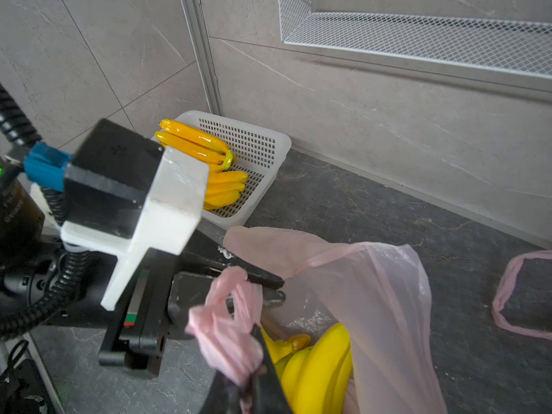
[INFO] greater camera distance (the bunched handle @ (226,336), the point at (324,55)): the point at (324,55)
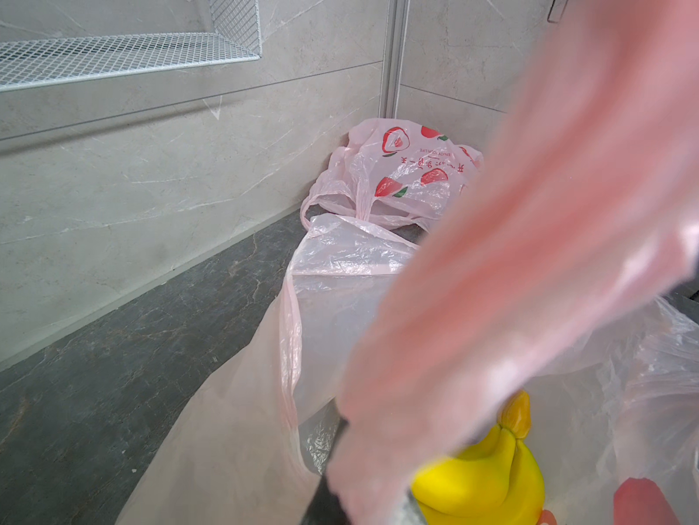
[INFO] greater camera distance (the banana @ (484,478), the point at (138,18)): the point at (138,18)
